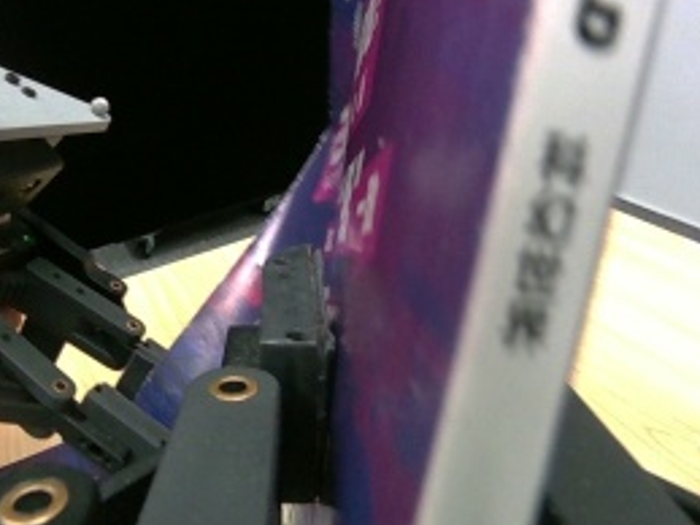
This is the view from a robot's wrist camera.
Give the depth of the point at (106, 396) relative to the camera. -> 17.2 centimetres
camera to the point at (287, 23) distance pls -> 137.9 centimetres
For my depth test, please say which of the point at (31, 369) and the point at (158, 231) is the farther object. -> The point at (158, 231)
